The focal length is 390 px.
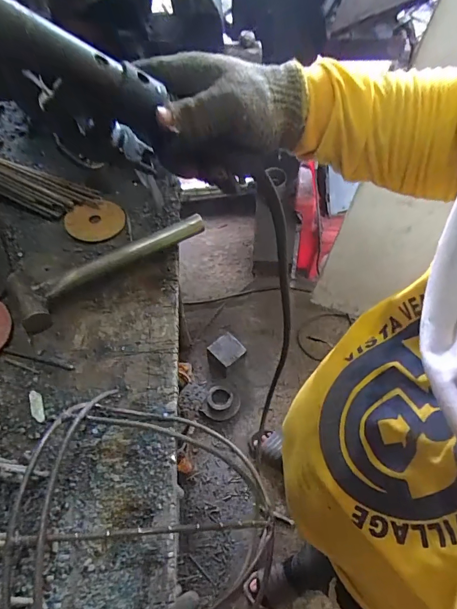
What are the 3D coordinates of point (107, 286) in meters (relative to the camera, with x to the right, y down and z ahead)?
(-0.145, -0.017, 0.498)

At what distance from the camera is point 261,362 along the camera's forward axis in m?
1.381

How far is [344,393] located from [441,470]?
9.5 centimetres

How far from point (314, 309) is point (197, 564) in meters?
0.935

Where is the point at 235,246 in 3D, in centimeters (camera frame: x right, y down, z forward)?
(3.3, -21.2, 159.6)

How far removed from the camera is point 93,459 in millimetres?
383

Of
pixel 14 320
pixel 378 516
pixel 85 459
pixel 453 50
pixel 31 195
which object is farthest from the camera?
pixel 453 50

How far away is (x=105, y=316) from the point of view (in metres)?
0.479

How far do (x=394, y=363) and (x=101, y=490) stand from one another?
293 mm

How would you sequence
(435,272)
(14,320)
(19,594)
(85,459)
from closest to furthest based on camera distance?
(435,272) → (19,594) → (85,459) → (14,320)

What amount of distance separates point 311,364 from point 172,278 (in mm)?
936

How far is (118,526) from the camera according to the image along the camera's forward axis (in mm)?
344

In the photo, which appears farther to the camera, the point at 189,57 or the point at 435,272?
the point at 189,57

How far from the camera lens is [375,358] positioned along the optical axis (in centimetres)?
29.8

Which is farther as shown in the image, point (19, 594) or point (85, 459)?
point (85, 459)

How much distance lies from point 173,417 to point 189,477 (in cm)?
84.6

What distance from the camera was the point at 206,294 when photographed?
1.508 metres

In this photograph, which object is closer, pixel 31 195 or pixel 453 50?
pixel 31 195

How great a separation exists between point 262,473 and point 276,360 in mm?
401

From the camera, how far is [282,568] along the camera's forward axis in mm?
997

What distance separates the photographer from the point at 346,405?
29.3 cm

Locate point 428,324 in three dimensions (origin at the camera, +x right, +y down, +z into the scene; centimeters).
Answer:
(9.3, 1.0, 17.7)

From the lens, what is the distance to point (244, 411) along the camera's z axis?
126.4cm
